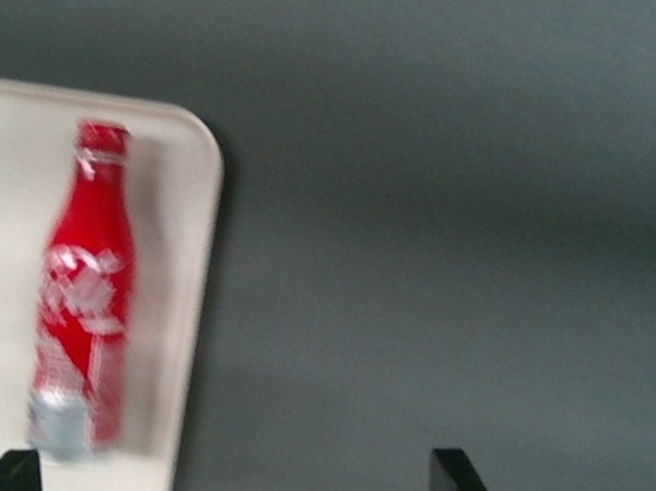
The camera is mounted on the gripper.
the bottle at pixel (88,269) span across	49 mm
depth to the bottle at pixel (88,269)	354 mm
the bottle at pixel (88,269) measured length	187 mm
